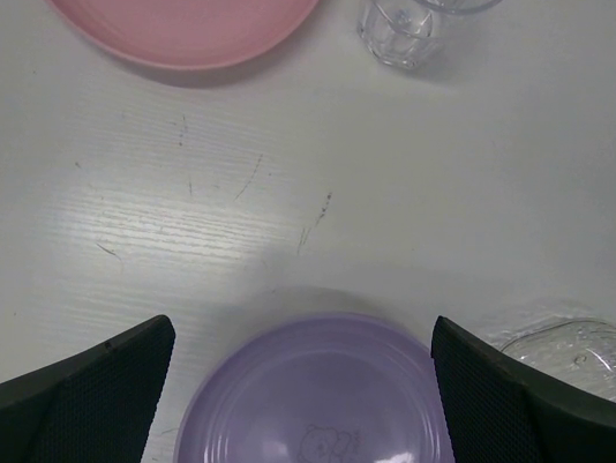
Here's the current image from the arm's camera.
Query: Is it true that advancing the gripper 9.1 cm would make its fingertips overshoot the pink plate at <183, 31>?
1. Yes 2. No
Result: 2. No
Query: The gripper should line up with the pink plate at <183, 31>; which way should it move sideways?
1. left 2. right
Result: 1. left
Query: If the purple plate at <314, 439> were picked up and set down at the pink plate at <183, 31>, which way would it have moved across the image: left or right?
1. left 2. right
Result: 1. left
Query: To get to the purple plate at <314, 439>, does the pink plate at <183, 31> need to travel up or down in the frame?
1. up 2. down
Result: 2. down
